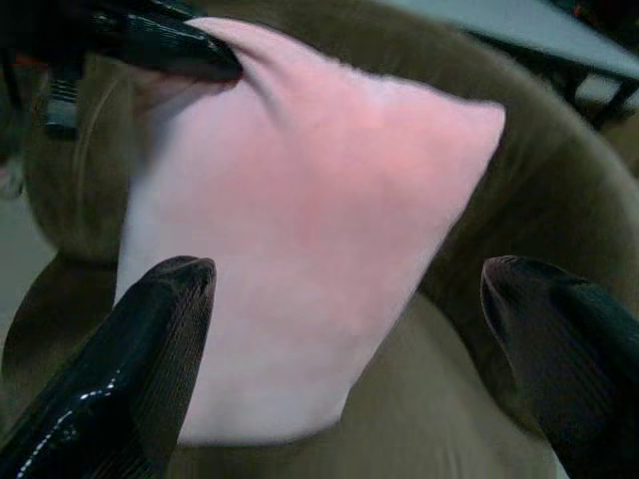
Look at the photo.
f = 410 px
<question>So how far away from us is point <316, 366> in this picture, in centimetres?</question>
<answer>Maybe 33.0 cm.</answer>
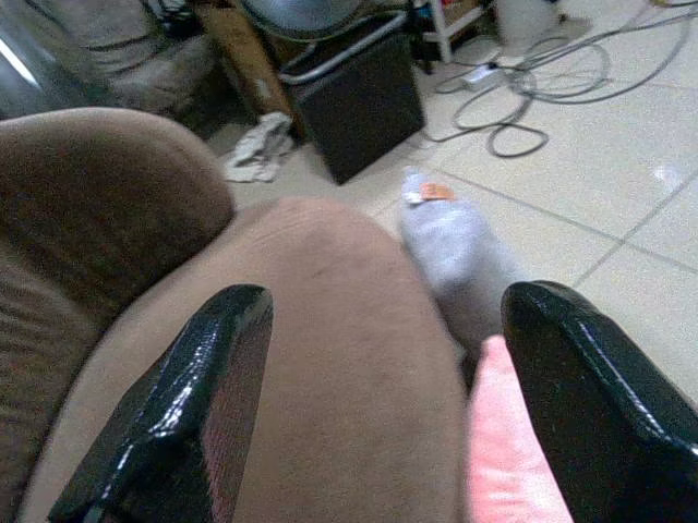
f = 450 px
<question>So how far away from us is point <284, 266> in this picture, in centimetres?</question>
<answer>Maybe 58.6 cm.</answer>
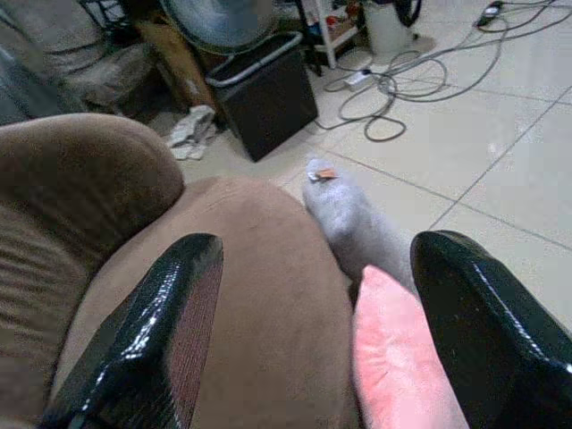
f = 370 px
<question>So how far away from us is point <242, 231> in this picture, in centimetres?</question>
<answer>Maybe 67.2 cm.</answer>
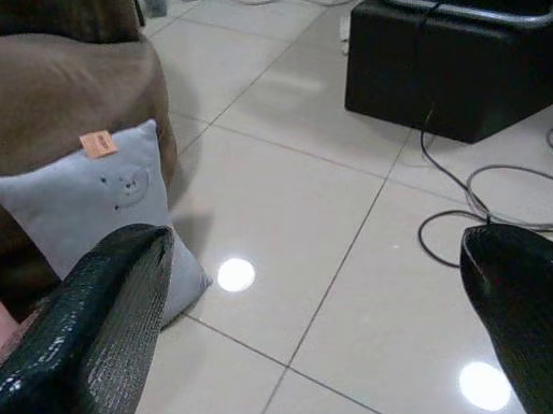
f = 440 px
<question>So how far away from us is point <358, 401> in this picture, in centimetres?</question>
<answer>Maybe 75.0 cm.</answer>
